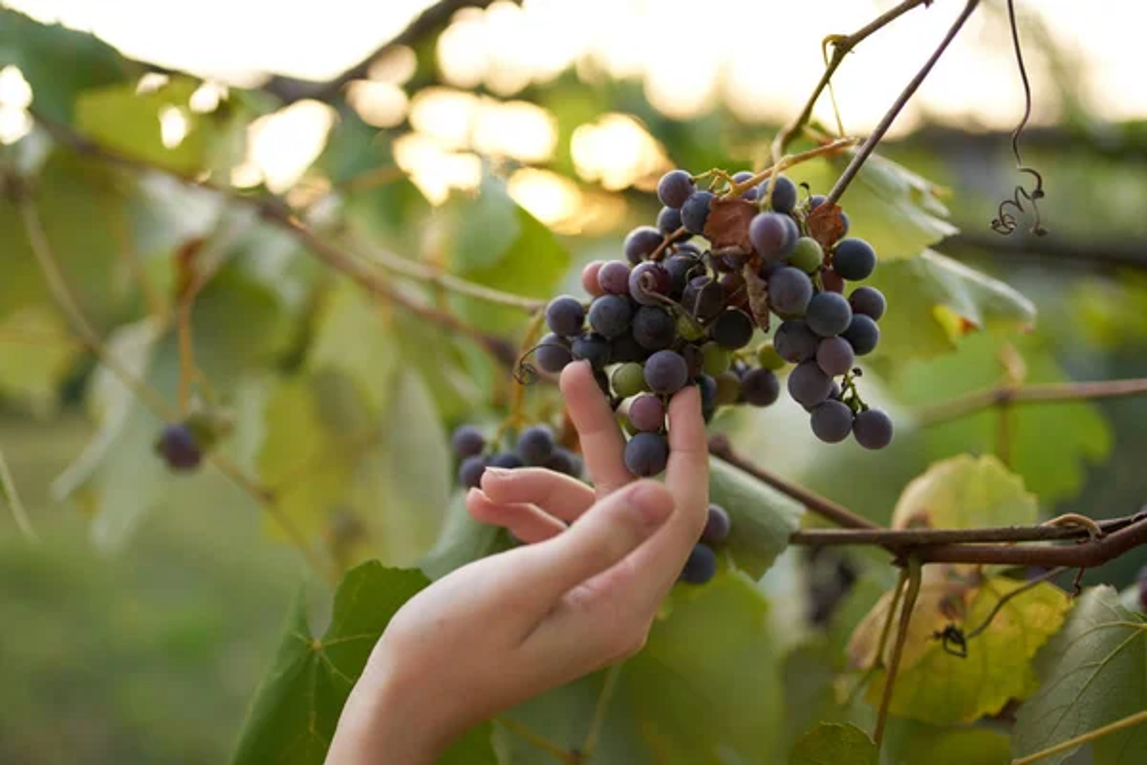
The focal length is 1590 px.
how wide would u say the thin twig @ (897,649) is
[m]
0.004
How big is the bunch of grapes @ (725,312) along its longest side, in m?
0.132
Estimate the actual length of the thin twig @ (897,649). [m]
0.085
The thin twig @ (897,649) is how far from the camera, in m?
0.680
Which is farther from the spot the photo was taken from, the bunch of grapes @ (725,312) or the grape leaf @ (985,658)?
grape leaf
